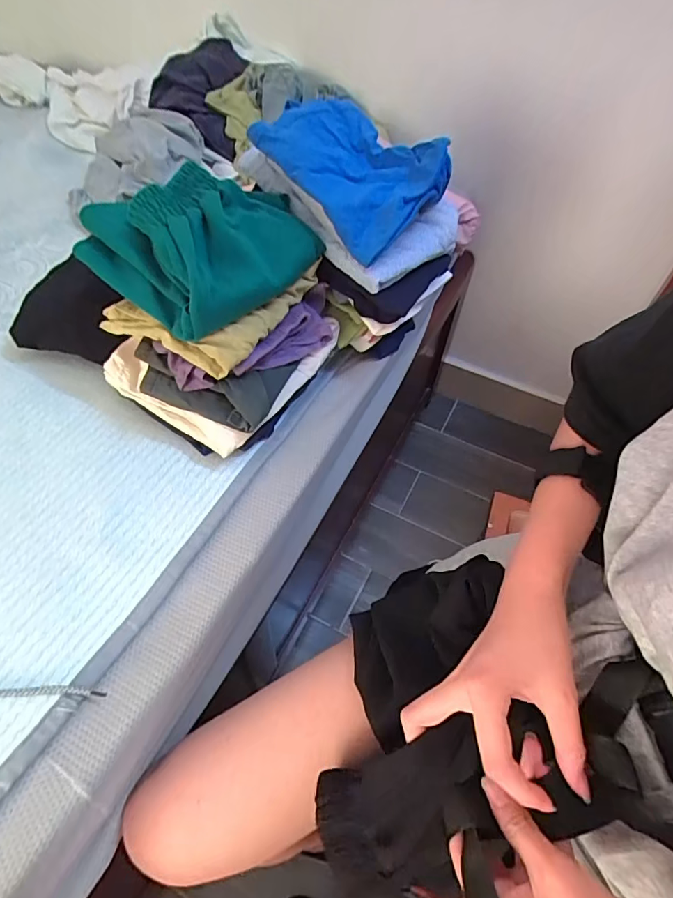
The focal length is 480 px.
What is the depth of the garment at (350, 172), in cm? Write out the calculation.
Endpoints: (257, 122), (378, 257)
True size ≈ 19.9 cm
Size in pixels = √((378 - 257)² + (257 - 122)²) = 181 px
Depth = focal length · true size / size in pixels = 480 · 19.9 / 181 = 52.8 cm
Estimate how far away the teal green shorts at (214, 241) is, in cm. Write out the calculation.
Endpoints: (87, 204), (216, 331)
True size ≈ 18.3 cm
Size in pixels = √((216 - 87)² + (331 - 204)²) = 181 px
Depth = focal length · true size / size in pixels = 480 · 18.3 / 181 = 48.5 cm
